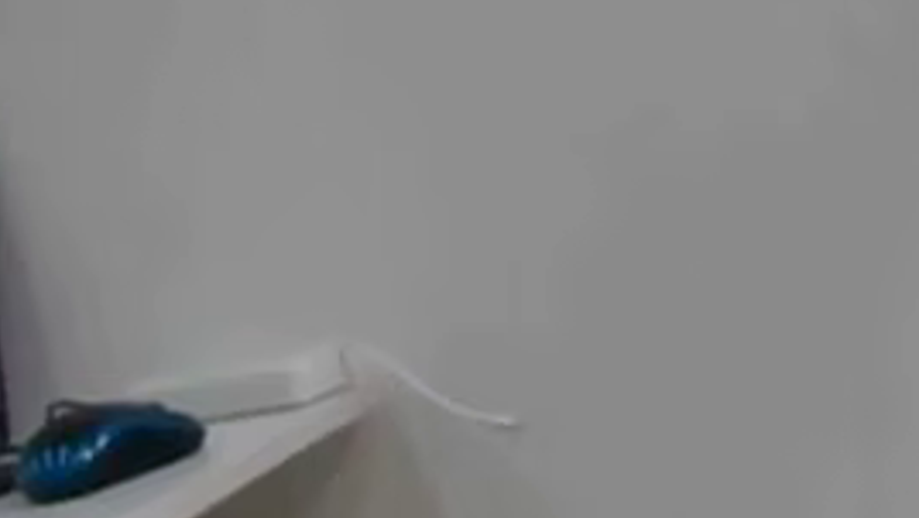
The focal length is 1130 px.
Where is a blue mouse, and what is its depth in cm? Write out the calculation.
Location: (97, 447)
Edges: (19, 467), (174, 411)
Apparent size = √((174 − 19)² + (467 − 411)²) = 165 px
True size ≈ 7.3 cm
Distance from the camera = focal length × true size ÷ apparent size = 1130 × 7.3 ÷ 165 = 50.0 cm
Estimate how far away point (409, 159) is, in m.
0.698
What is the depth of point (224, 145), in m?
0.720
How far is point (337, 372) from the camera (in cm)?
66.5
